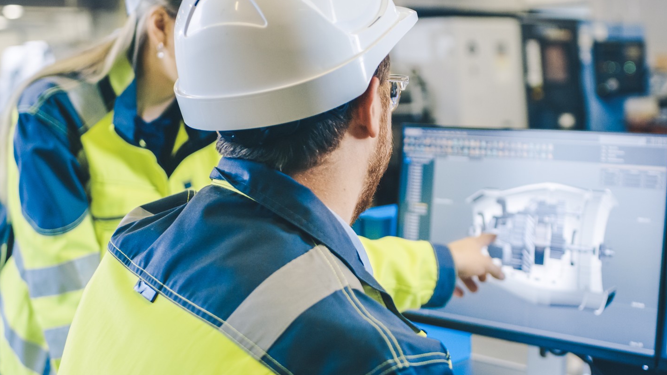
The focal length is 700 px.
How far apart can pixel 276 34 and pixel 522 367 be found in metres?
0.92

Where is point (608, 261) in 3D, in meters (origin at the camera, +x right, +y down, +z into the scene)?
(0.45, 0.12, 1.13)

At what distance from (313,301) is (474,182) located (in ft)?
2.38

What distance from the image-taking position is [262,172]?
752 millimetres

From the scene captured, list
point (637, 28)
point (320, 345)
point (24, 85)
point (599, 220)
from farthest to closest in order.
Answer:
point (637, 28) → point (24, 85) → point (599, 220) → point (320, 345)

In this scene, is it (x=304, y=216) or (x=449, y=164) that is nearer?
(x=304, y=216)

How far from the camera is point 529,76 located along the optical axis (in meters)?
4.59

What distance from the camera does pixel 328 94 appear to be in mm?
768

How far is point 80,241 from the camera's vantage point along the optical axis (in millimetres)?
1366

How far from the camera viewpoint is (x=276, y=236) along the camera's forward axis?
26.8 inches

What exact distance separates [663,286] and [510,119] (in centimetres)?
448

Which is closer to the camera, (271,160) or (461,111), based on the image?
(271,160)

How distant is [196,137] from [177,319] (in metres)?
0.87

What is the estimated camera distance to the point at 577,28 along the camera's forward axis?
14.8 feet

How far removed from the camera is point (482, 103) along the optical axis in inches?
211

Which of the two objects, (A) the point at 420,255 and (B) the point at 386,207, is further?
(B) the point at 386,207

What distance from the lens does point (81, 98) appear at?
1.39 m

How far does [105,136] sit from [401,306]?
26.7 inches

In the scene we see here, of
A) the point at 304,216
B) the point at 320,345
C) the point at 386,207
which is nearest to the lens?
the point at 320,345

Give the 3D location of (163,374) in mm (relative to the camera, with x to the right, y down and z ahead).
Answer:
(-156, 172, 658)

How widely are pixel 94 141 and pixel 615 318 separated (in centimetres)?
101

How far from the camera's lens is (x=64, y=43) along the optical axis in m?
8.68

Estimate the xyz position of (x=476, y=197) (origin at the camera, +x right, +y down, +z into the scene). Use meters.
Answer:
(0.26, 0.02, 1.28)
